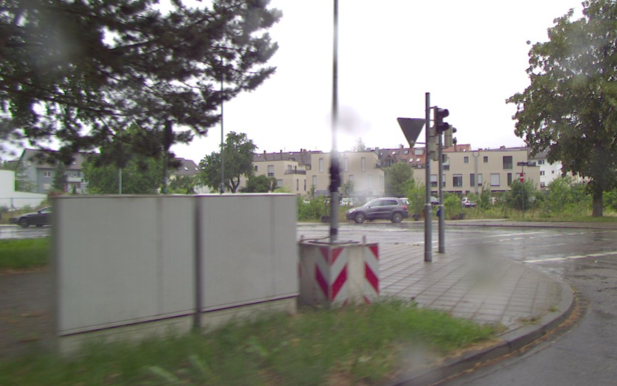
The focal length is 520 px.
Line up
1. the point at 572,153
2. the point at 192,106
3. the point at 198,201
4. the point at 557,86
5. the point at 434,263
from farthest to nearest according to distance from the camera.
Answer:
the point at 557,86
the point at 572,153
the point at 192,106
the point at 434,263
the point at 198,201

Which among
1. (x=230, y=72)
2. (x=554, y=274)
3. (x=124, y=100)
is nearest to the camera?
(x=554, y=274)

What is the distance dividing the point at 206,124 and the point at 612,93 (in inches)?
856

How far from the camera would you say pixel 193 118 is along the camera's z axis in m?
12.2

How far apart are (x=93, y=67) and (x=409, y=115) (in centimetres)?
711

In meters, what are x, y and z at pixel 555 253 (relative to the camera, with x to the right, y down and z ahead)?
(5.92, 1.40, 12.10)

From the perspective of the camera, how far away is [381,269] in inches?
353

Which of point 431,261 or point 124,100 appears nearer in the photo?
point 431,261

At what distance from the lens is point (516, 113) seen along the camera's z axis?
29.5 metres

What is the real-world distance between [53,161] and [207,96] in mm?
4645

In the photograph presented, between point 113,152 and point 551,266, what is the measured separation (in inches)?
428

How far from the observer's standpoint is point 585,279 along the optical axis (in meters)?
8.31

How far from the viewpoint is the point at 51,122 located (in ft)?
46.5

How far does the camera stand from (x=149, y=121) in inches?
568

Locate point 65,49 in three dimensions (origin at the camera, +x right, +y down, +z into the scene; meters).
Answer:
(-4.05, -2.32, 8.99)

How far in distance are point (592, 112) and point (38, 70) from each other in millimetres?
27374

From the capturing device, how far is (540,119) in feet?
95.8

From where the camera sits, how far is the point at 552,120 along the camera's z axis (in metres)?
26.8

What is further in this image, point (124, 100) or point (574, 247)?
point (574, 247)

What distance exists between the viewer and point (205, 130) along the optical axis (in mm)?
12346

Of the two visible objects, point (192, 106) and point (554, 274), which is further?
point (192, 106)

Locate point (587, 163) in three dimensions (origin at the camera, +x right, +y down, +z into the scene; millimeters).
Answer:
(15455, -1540, 27754)

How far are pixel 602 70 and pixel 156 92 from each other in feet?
81.1
